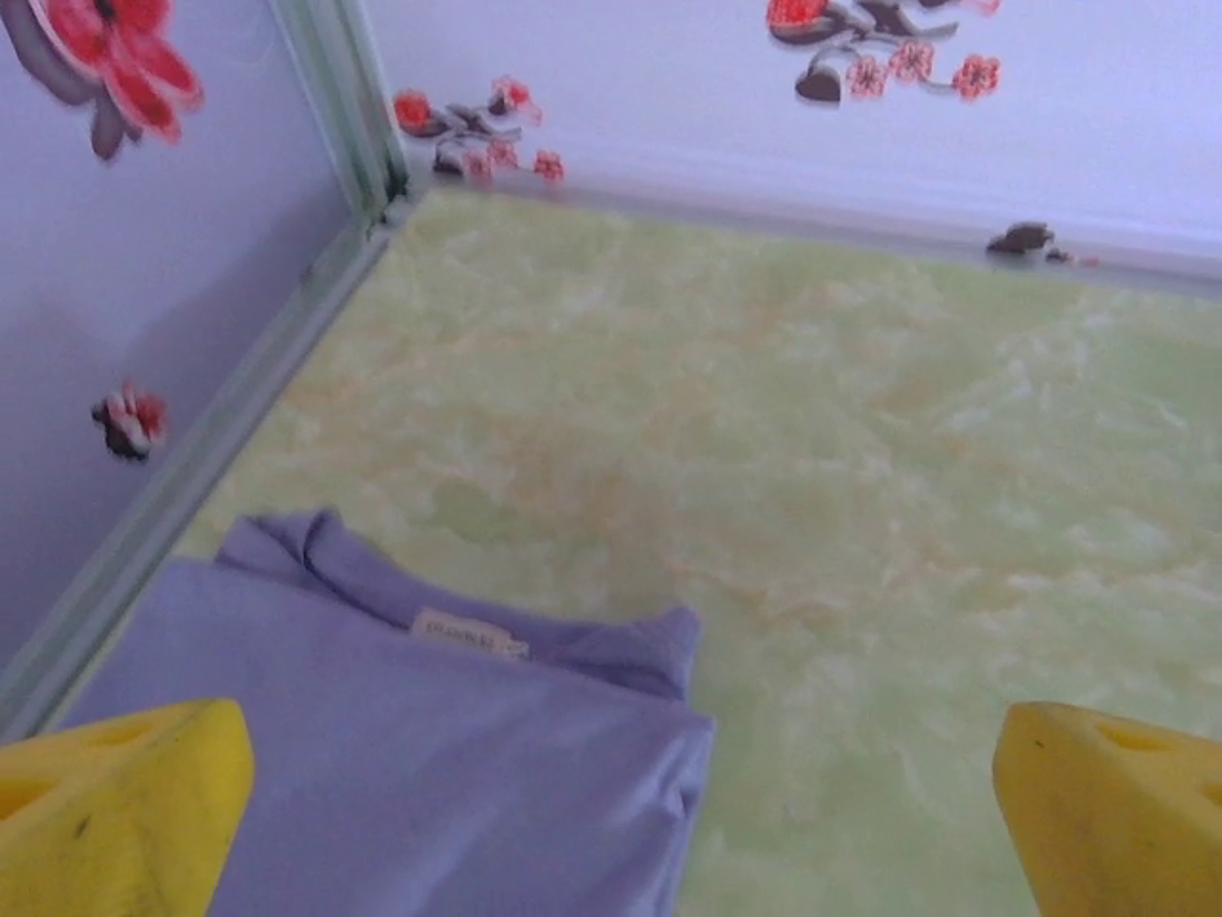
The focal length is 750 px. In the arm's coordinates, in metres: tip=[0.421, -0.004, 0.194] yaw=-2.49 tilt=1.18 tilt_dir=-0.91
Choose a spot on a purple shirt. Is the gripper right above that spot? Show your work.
Purple shirt: at (403, 767)
Going straight down, the gripper lands at: (635, 891)
Offset right in the image ≈ -0.073 m
Offset up in the image ≈ 0.033 m
Image right, in the arm's axes = (cos(yaw), sin(yaw)) = (cos(-2.49), sin(-2.49)) = (-0.795, -0.606)
Image up, in the arm's axes = (-sin(yaw), cos(yaw)) = (0.606, -0.795)
Move = offset right × image right + offset up × image up = -0.073 × (-0.795, -0.606) + 0.033 × (0.606, -0.795) = (0.078, 0.018) m
Target = tip + move = (0.421, -0.004) + (0.078, 0.018) = (0.499, 0.014) m
Length of the move = √(0.078² + 0.018²) = 0.080 m
Lined up (within 0.02 m)? 0.080 ≥ 0.02, so no
